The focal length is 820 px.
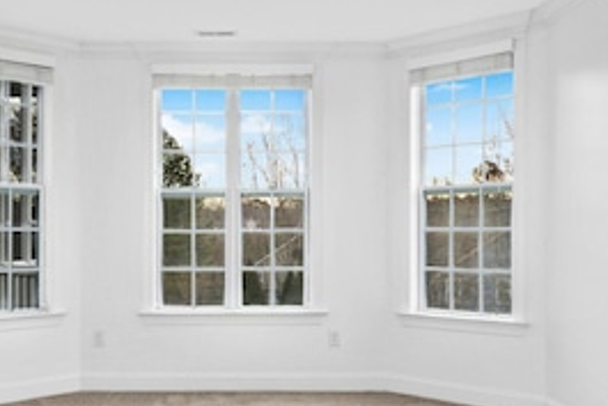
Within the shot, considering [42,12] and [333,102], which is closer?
[42,12]

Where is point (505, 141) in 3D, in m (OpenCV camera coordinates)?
(1.31, -0.40, 5.62)

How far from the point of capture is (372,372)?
5989mm

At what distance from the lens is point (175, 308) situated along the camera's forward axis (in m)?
5.91

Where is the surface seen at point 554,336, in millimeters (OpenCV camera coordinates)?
(1507, 818, 5135)

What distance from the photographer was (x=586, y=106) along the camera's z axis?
15.6 ft

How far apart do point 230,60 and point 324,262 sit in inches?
64.0

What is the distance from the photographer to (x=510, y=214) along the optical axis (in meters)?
5.54

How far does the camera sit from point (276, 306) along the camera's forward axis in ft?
19.9

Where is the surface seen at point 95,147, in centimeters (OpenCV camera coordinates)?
(-151, -40, 585)

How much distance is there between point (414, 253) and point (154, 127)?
2.08 metres

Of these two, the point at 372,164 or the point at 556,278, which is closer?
the point at 556,278

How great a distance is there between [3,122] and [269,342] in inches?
95.7

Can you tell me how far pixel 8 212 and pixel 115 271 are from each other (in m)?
0.87

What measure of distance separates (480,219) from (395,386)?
134 centimetres

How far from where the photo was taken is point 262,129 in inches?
242

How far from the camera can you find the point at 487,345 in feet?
18.0

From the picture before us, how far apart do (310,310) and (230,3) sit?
7.34ft

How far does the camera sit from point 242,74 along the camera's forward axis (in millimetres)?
6081

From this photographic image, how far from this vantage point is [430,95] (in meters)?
6.02
